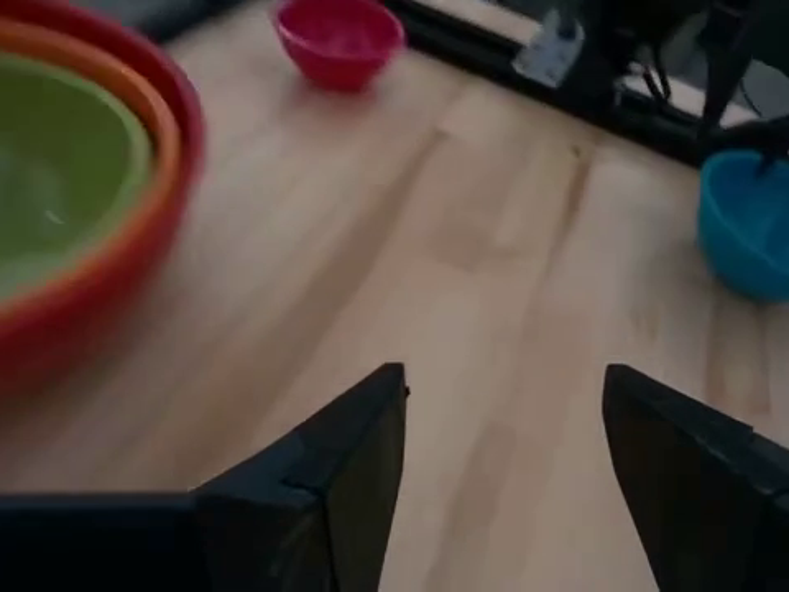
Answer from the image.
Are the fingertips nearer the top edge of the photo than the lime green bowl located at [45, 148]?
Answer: No
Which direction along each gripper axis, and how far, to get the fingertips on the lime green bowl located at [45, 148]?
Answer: Left 24.2 centimetres, up 3.6 centimetres and forward 20.2 centimetres
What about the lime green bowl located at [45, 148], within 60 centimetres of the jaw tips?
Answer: Yes
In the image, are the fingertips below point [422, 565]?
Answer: No
